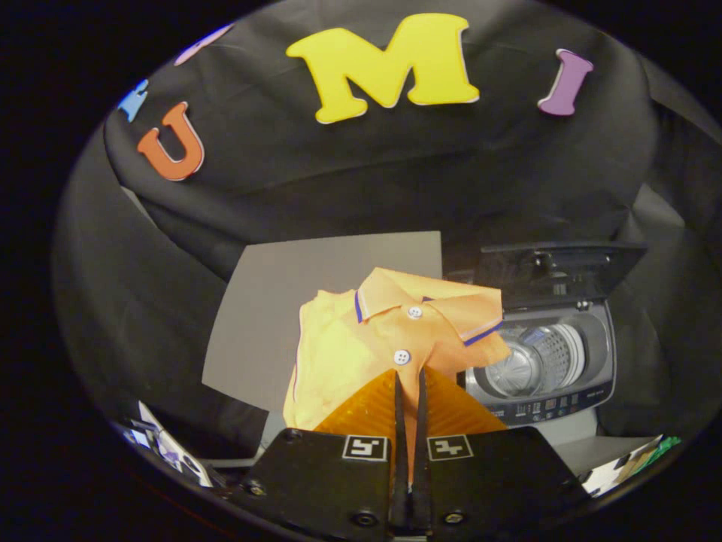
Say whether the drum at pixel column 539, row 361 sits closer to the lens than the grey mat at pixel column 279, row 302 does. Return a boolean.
false

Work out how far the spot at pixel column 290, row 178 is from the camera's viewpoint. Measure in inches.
24.0

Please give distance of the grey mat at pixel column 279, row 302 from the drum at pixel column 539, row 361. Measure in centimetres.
86.3

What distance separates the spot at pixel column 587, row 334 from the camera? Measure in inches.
14.8

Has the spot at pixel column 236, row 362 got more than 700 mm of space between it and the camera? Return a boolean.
false

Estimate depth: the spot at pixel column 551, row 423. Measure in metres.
0.286

